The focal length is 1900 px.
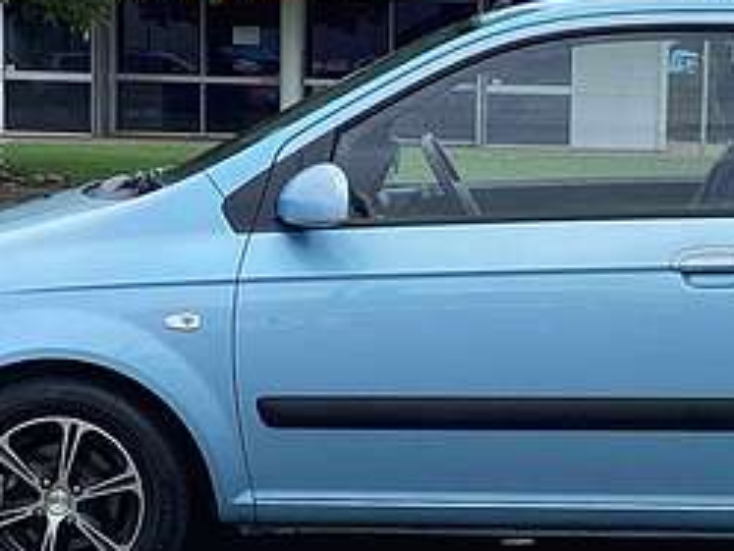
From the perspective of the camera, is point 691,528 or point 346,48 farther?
point 346,48

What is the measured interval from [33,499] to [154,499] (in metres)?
0.35

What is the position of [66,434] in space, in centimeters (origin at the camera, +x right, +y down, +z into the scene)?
(-82, 44, 530)

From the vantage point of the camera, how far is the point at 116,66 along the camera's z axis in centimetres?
3296

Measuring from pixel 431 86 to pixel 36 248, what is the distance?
3.83 ft

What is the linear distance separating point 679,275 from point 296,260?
40.7 inches

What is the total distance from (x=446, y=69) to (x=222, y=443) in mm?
1200

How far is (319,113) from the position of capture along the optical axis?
534 cm

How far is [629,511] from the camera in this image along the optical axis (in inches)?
203

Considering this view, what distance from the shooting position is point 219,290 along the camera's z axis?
5186mm

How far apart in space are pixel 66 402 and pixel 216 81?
27.8m

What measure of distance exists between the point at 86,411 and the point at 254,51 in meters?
27.8

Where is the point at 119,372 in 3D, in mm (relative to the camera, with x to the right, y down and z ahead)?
(-665, 264, 5219)

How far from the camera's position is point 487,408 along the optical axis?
201 inches

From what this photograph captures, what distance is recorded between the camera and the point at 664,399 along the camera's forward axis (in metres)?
5.04

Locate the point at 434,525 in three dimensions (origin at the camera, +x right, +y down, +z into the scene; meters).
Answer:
(0.19, 0.69, 5.26)

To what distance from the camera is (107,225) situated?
5318 millimetres

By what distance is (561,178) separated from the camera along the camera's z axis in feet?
18.0

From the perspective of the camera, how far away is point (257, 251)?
521 cm
